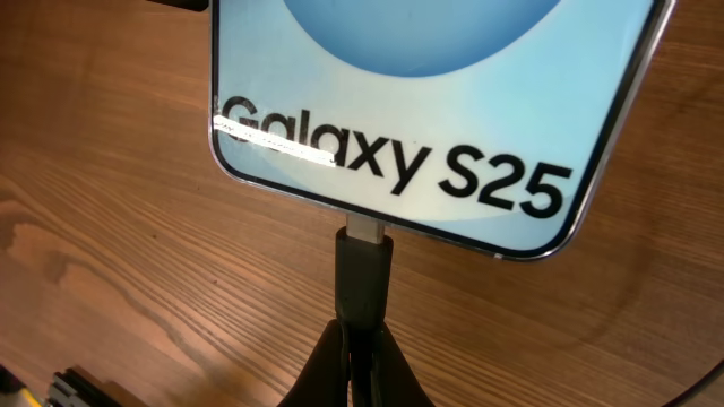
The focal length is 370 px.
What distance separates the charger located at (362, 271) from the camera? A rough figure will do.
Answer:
The distance from the camera to the charger located at (362, 271) is 0.08 m.
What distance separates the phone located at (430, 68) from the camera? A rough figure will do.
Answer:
The distance from the camera to the phone located at (430, 68) is 0.06 m.
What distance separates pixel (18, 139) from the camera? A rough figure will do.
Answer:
The distance from the camera to pixel (18, 139) is 0.54 m.
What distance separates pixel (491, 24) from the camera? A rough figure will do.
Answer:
The distance from the camera to pixel (491, 24) is 0.05 m.
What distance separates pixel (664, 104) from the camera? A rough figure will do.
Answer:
The distance from the camera to pixel (664, 104) is 0.28 m.
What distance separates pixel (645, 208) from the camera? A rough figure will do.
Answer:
The distance from the camera to pixel (645, 208) is 0.27 m.
